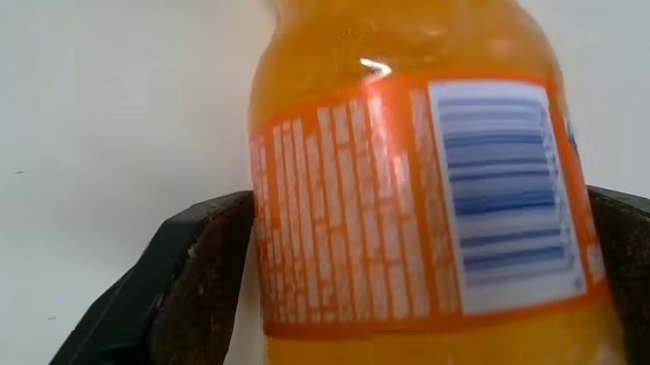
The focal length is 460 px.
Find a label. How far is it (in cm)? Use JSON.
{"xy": [424, 202], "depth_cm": 6.9}
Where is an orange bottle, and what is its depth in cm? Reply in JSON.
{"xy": [437, 302], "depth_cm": 6.7}
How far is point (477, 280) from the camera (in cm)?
6.6
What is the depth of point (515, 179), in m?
0.071
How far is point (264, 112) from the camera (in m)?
0.078
